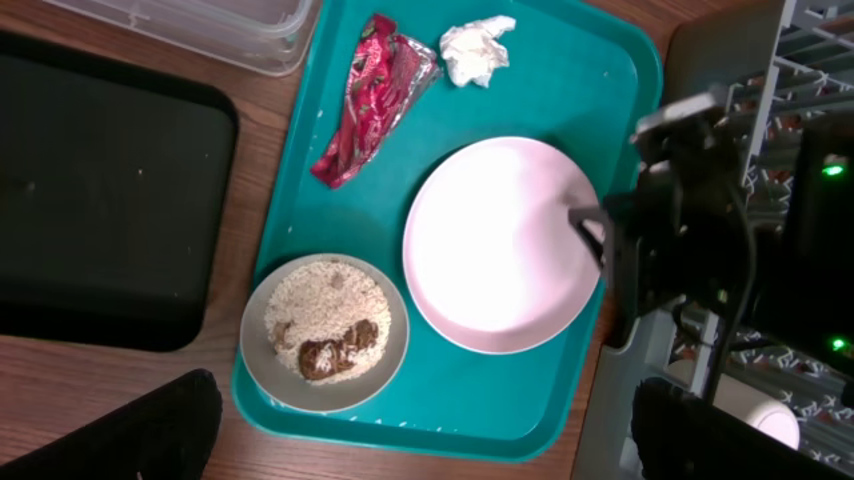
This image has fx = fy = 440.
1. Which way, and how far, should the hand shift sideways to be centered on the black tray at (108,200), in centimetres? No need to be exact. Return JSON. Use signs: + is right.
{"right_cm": -23}
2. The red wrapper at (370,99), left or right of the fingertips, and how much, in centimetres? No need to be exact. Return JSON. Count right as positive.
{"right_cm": -4}
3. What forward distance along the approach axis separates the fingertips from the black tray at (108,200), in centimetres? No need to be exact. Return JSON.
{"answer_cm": 22}
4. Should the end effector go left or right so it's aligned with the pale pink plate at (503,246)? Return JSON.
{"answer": "right"}
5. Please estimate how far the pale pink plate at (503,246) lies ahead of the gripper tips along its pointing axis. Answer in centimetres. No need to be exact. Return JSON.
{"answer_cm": 27}
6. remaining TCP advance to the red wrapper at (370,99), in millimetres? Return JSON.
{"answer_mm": 272}
